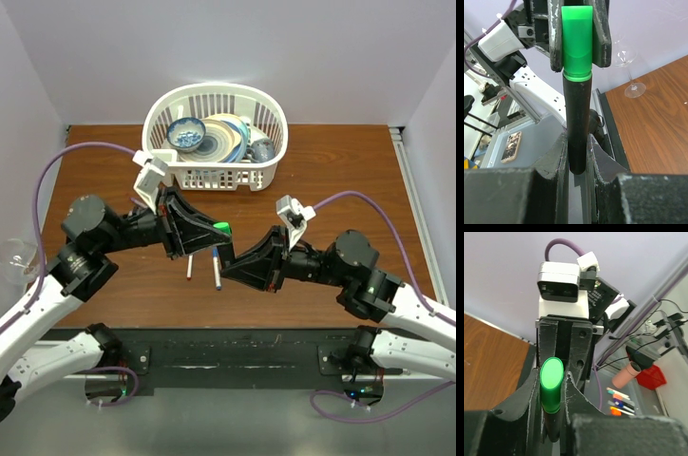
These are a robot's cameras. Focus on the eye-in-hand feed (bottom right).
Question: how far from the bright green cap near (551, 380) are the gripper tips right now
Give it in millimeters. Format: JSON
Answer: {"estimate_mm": 30}

